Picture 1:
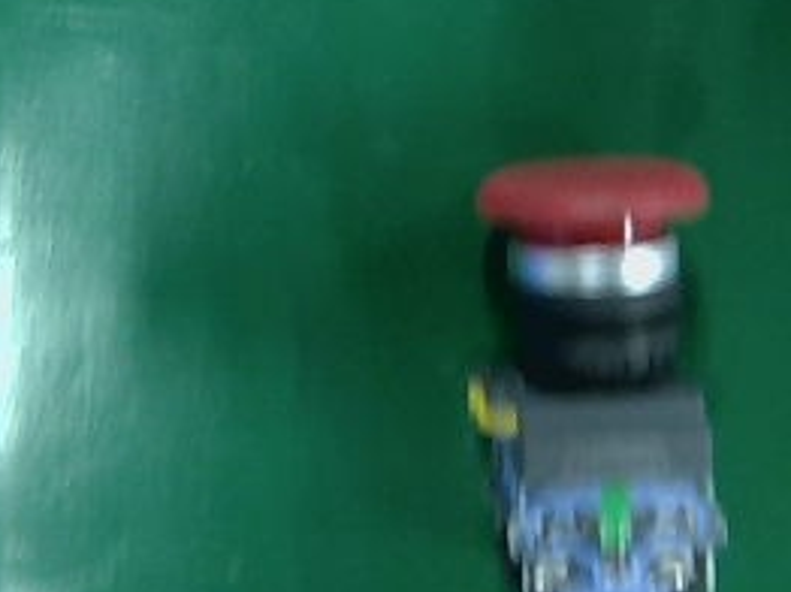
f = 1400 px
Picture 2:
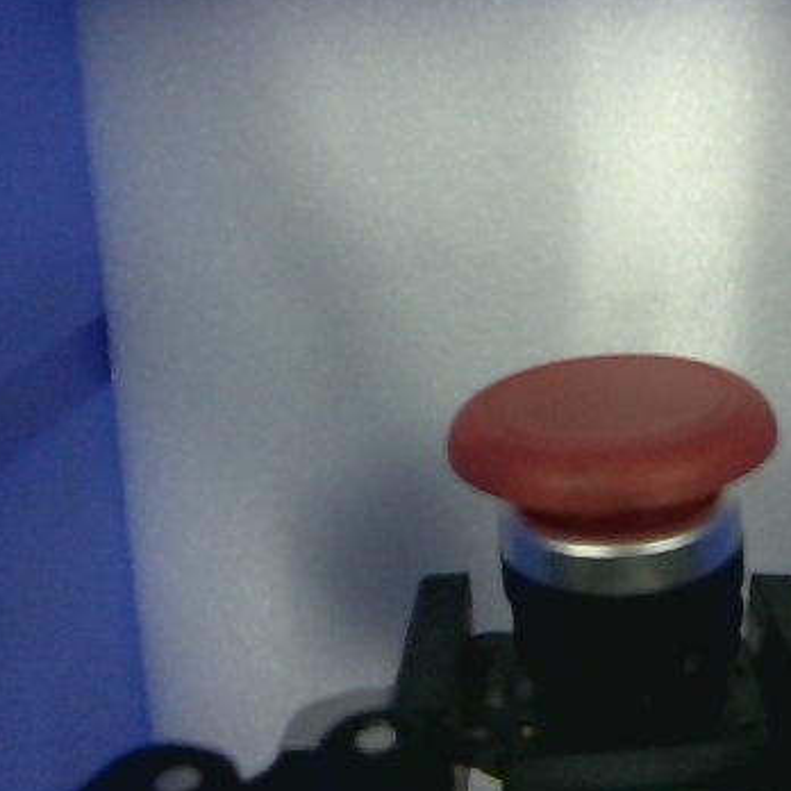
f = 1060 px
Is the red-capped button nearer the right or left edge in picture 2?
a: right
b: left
a

